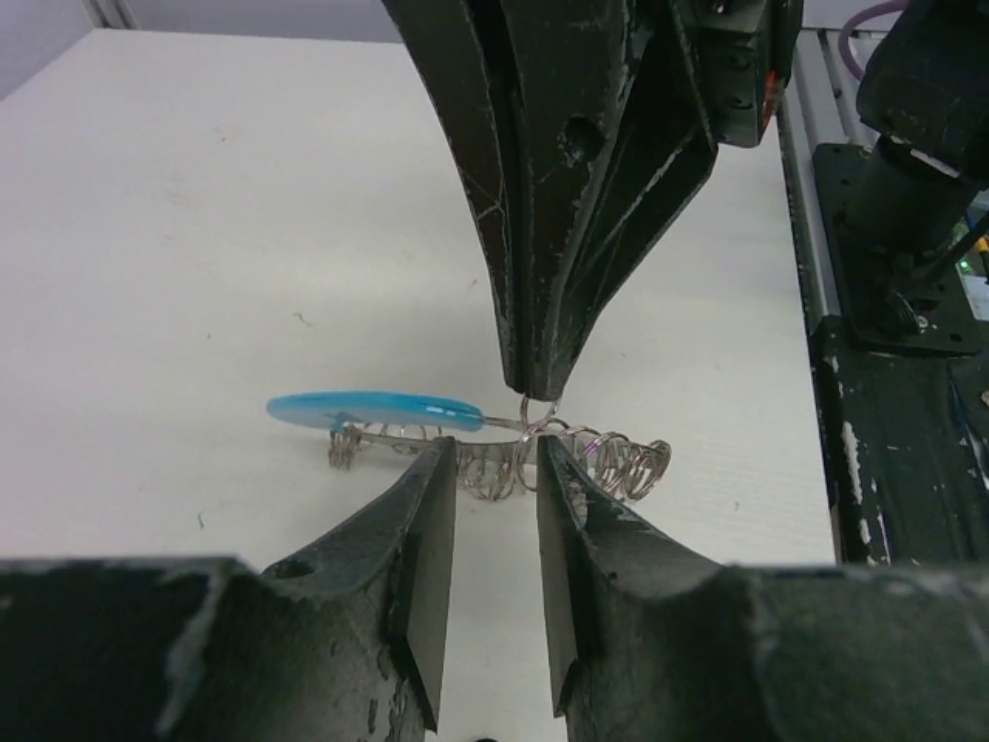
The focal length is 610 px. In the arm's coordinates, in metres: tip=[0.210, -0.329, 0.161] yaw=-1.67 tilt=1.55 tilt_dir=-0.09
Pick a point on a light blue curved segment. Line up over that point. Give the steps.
Light blue curved segment: pixel (444, 410)
Where the gripper would land: (524, 621)
Offset right in the image ≈ -0.016 m
Offset up in the image ≈ 0.021 m
Image right, in the arm's axes = (cos(yaw), sin(yaw)) = (cos(-1.67), sin(-1.67)) = (-0.099, -0.995)
Image up, in the arm's axes = (-sin(yaw), cos(yaw)) = (0.995, -0.099)
Move = offset right × image right + offset up × image up = -0.016 × (-0.099, -0.995) + 0.021 × (0.995, -0.099) = (0.022, 0.014) m
New position = tip + move = (0.210, -0.329) + (0.022, 0.014) = (0.232, -0.315) m
Distance to move = √(0.022² + 0.014²) = 0.026 m
Lined up before moving (within 0.02 m)? 0.026 ≥ 0.02, so no
